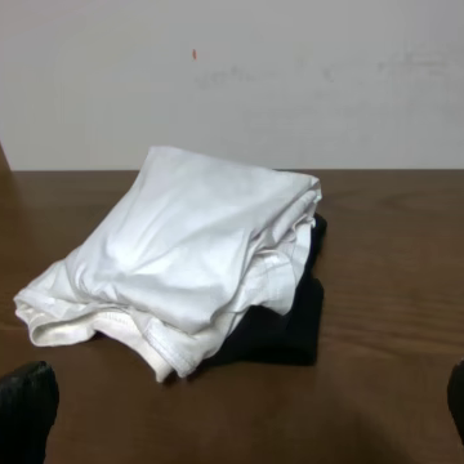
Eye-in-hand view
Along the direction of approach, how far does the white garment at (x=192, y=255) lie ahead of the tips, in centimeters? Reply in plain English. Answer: In the gripper's forward direction, the gap from the tips to the white garment at (x=192, y=255) measures 19.4cm.
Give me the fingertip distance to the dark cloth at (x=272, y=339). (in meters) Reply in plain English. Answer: The distance from the fingertips to the dark cloth at (x=272, y=339) is 0.205m.
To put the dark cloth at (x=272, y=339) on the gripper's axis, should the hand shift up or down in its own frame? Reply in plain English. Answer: For pointing at the dark cloth at (x=272, y=339), the required vertical shift in the gripper frame is down.
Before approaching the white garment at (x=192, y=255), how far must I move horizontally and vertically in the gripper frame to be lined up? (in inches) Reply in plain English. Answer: The sideways and vertical offset from the gripper's axis to the white garment at (x=192, y=255) is 1.8in to the left and 3.0in down.
